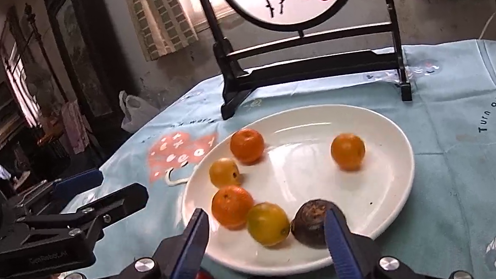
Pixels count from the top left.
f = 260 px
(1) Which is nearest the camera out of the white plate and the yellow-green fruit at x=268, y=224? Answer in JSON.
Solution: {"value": "yellow-green fruit"}
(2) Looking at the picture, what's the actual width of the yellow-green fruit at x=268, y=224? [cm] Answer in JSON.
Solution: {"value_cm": 3.8}
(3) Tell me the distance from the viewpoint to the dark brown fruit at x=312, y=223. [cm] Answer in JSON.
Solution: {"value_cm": 20.6}
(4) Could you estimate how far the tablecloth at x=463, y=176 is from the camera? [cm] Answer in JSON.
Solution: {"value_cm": 20.5}
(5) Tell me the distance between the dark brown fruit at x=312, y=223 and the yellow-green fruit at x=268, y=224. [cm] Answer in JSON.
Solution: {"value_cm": 3.8}
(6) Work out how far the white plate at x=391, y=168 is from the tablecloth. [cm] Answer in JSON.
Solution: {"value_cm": 8.0}
